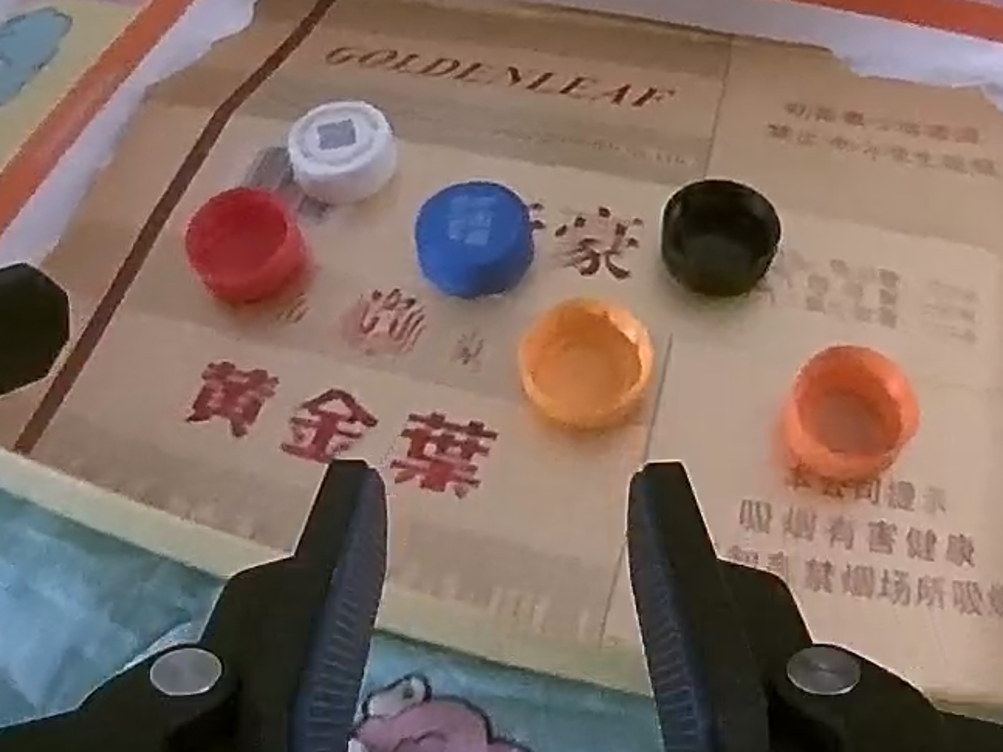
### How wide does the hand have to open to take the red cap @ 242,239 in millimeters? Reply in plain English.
In reality, the red cap @ 242,239 is 29 mm wide.

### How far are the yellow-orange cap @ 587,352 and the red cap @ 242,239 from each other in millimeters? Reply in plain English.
The actual distance between the yellow-orange cap @ 587,352 and the red cap @ 242,239 is close to 95 mm.

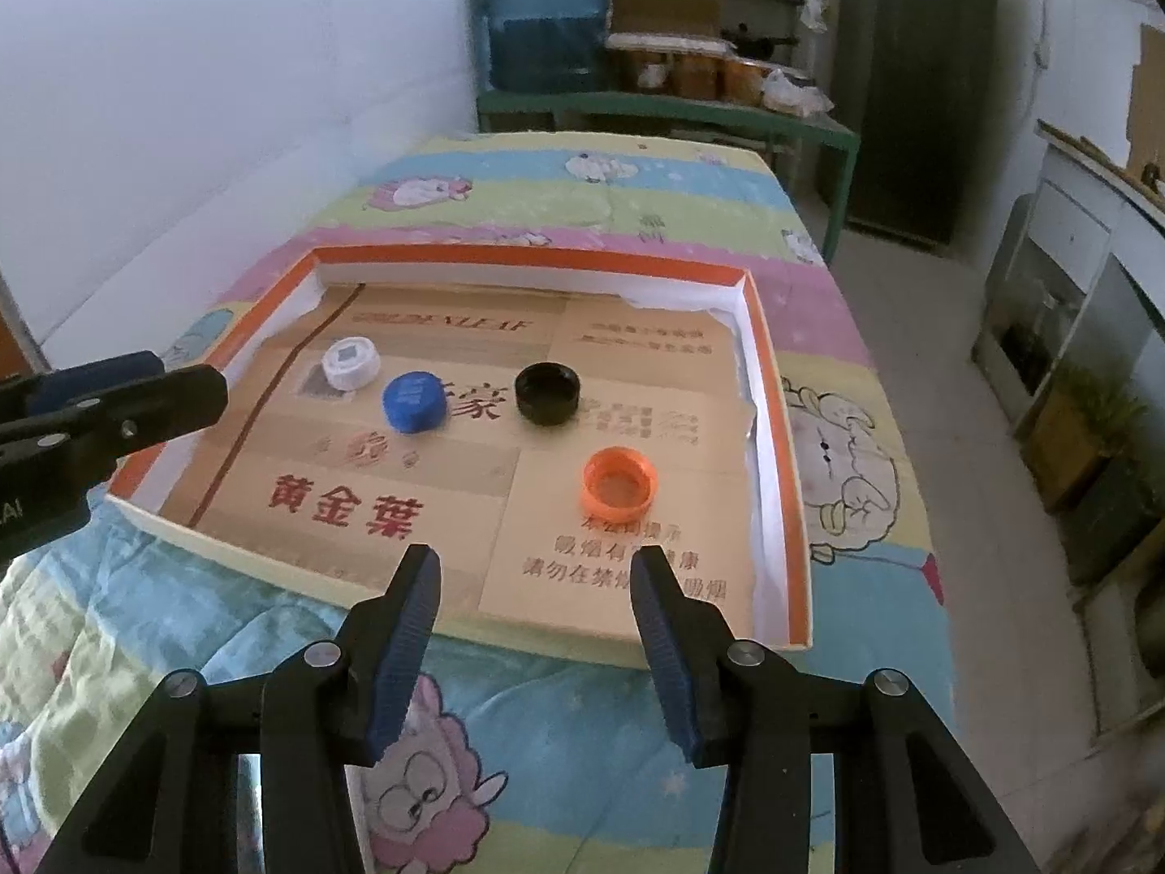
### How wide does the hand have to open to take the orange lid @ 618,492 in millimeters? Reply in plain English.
In reality, the orange lid @ 618,492 is 30 mm wide.

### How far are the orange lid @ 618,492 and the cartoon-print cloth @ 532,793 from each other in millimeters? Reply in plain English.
The actual distance between the orange lid @ 618,492 and the cartoon-print cloth @ 532,793 is close to 121 mm.

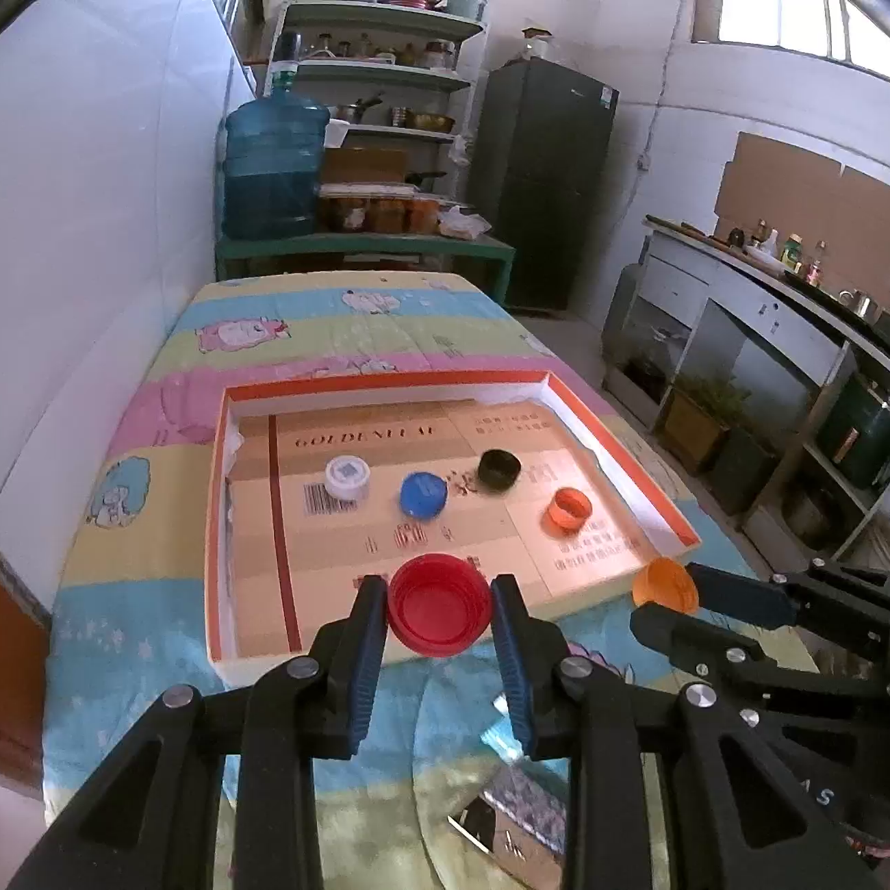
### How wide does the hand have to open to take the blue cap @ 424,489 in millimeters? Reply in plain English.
In reality, the blue cap @ 424,489 is 29 mm wide.

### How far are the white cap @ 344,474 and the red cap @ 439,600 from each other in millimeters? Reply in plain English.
The actual distance between the white cap @ 344,474 and the red cap @ 439,600 is close to 159 mm.

